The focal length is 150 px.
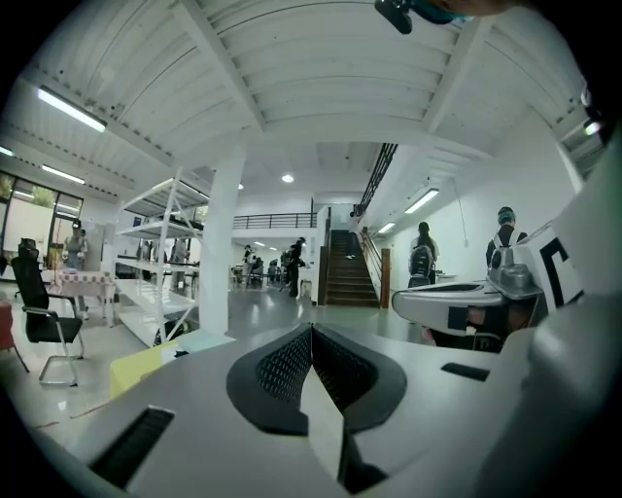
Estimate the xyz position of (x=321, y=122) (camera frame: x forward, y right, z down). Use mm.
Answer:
(1336, 127, -1461)

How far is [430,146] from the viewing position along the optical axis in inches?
50.02

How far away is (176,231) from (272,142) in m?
1.53

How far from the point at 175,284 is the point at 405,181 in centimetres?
569.1

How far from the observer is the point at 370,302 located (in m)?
2.96

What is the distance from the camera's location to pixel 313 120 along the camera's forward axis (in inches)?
53.07

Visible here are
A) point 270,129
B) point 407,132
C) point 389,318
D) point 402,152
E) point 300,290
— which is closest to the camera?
point 407,132

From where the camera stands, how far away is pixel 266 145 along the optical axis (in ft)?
5.08

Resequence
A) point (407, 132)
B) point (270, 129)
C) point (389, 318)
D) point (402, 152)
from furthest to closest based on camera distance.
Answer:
1. point (389, 318)
2. point (402, 152)
3. point (270, 129)
4. point (407, 132)

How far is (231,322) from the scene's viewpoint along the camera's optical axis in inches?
70.09

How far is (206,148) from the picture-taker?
5.174ft

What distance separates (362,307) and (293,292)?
1.71 meters

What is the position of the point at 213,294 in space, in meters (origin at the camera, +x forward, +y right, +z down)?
(1.318, -0.986, 0.434)

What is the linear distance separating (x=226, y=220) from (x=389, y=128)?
2.05m

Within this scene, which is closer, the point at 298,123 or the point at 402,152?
the point at 298,123

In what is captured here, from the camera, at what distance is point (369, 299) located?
3.10 meters

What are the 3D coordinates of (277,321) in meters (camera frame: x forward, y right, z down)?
(2.031, -0.478, 1.031)

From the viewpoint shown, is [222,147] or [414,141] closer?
[414,141]

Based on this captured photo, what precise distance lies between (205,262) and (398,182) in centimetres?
304.6

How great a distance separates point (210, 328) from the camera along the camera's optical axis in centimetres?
125.8

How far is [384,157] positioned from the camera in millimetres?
2676

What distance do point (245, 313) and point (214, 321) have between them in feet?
3.07
